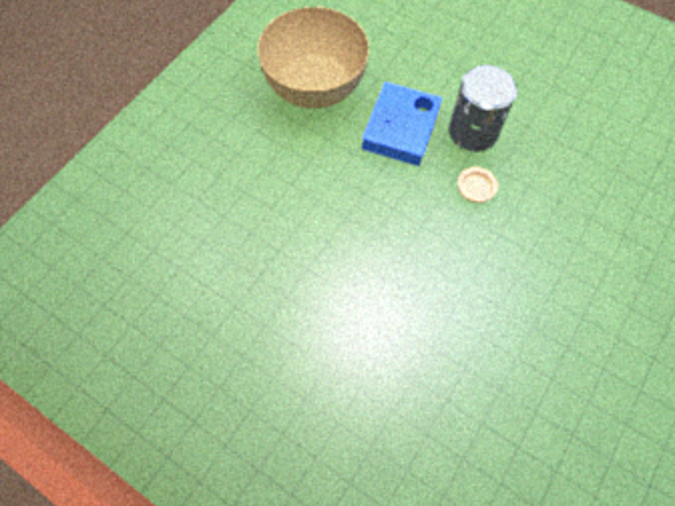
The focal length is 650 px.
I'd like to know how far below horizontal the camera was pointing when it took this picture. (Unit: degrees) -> 65
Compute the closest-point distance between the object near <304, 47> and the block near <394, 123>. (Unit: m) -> 0.035
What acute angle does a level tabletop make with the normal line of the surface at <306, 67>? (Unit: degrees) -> 89
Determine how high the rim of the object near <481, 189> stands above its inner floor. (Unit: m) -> 0.010
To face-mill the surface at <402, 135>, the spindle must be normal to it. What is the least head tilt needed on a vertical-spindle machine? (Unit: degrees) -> 0
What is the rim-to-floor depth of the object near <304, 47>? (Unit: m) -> 0.073
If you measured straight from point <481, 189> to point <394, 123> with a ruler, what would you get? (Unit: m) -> 0.153
